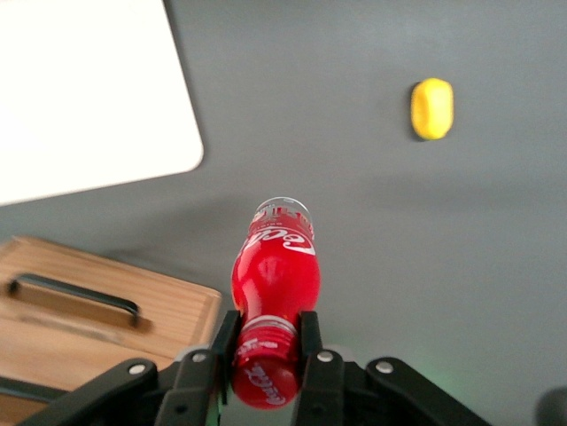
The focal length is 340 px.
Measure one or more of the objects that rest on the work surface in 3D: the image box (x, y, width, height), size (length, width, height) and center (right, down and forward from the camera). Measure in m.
- yellow block: [411, 78, 43, 61]; [0.077, 0.044, 0.046]; [0.200, -0.143, 0.461] m

